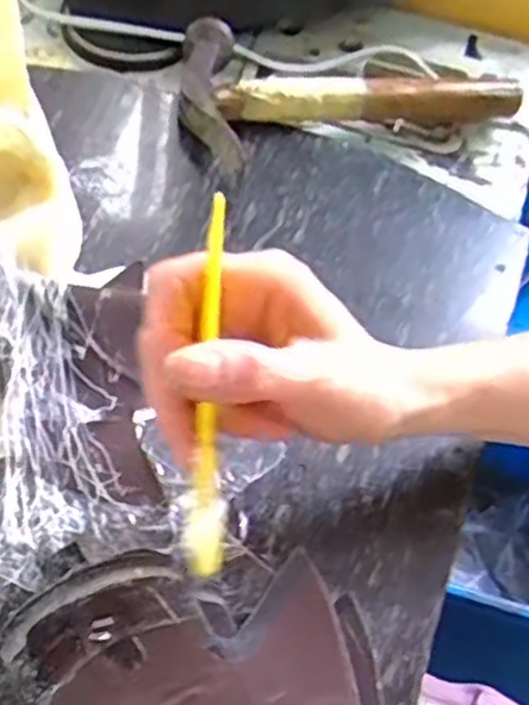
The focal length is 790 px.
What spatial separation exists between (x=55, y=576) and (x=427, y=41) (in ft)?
1.50

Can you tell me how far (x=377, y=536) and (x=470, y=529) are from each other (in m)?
0.57

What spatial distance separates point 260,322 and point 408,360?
6.8 cm

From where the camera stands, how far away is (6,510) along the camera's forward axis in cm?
36.2

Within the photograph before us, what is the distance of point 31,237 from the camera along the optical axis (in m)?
0.41

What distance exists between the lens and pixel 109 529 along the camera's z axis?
1.200 feet

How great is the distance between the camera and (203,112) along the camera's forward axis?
50.1cm

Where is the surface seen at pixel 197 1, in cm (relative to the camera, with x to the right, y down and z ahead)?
(-5.3, -22.7, 59.7)

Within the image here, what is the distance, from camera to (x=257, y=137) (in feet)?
1.71

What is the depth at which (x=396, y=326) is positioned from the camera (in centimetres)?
46.4

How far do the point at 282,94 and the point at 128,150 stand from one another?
96 mm

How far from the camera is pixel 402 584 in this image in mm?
377

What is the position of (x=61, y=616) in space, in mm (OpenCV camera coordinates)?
(-84, 109, 308)

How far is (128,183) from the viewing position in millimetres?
485

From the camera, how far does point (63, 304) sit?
408mm

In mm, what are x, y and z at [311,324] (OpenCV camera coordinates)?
(14, -7, 293)

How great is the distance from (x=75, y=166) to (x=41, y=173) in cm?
6.1
